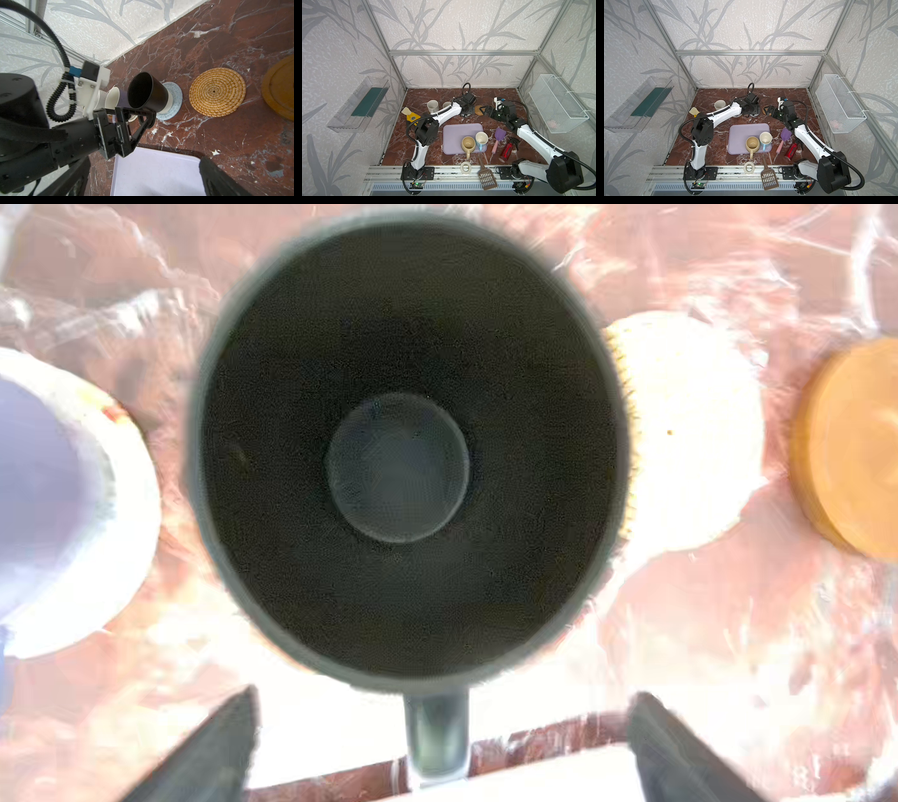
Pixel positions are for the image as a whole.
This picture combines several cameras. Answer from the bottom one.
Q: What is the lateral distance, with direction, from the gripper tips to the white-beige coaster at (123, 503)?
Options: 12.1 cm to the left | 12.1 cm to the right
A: 12.1 cm to the left
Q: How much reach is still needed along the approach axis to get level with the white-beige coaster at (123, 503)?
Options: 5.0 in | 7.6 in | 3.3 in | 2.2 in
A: 3.3 in
